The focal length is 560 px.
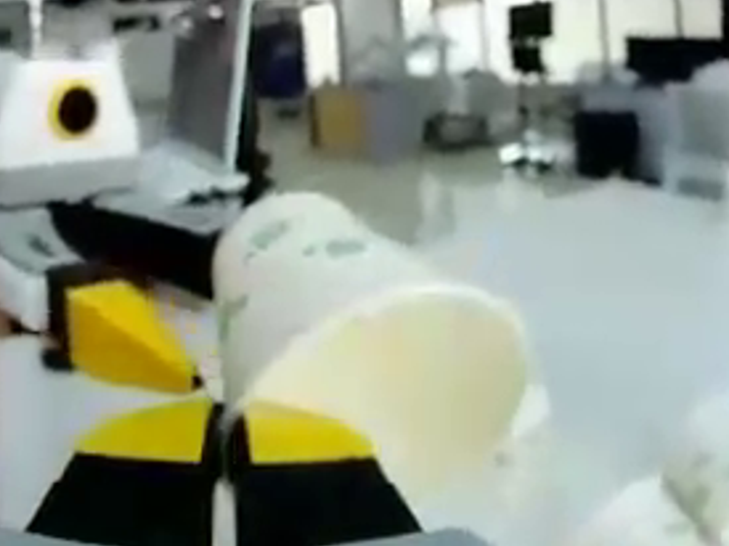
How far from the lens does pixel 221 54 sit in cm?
64.4

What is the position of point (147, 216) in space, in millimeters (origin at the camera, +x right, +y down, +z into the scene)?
(-98, -25, 241)

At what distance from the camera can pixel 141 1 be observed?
4965 millimetres

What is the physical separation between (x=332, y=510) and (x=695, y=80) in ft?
7.87

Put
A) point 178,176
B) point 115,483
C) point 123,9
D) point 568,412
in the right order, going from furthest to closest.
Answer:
1. point 123,9
2. point 178,176
3. point 568,412
4. point 115,483

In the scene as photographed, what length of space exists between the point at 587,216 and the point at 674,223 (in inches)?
6.71

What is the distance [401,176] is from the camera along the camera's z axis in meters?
4.82

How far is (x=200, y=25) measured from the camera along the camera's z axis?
2.368 feet

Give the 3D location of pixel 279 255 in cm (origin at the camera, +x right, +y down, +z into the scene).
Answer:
(-2.1, -0.4, 13.9)

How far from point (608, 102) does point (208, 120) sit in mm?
4194

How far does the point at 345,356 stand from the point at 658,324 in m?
0.58

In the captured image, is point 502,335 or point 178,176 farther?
point 178,176

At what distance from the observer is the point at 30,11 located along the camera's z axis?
4589mm

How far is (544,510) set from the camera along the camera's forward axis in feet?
1.15

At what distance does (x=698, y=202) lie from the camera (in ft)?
3.27

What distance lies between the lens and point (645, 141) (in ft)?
12.21

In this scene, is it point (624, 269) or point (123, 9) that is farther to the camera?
point (123, 9)

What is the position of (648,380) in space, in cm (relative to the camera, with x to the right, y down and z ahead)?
(27.1, 11.1, 47.8)

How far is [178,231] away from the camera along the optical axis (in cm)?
24.3

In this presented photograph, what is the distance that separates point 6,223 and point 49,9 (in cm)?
601.1

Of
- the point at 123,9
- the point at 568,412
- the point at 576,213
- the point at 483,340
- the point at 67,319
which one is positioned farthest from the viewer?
the point at 123,9

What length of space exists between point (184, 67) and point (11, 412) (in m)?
0.57

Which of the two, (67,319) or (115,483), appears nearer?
(115,483)
